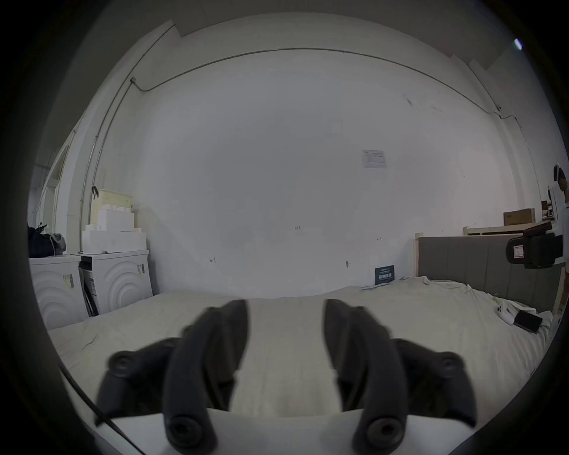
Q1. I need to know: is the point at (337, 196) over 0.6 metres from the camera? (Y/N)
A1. Y

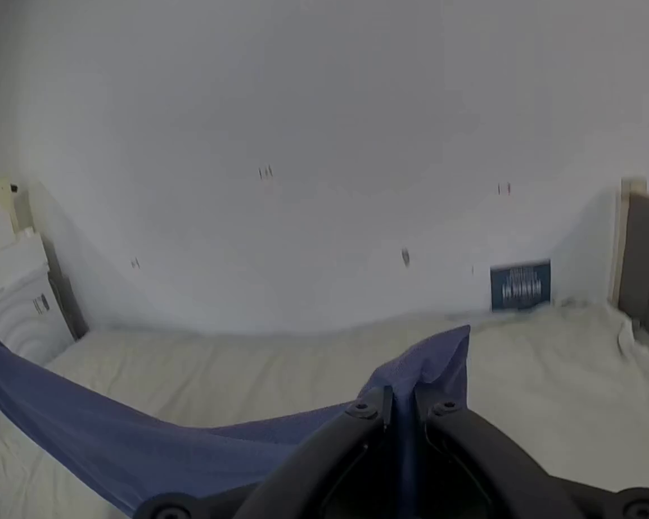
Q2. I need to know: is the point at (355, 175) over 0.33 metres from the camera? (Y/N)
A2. Y

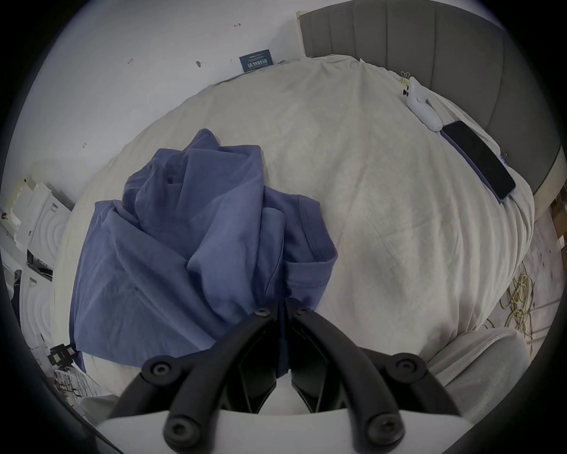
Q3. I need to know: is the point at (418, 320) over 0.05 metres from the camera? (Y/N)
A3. Y

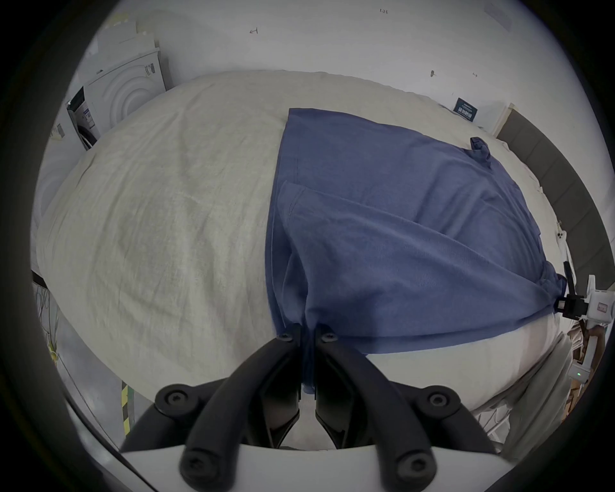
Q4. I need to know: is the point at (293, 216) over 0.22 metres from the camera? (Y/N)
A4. N

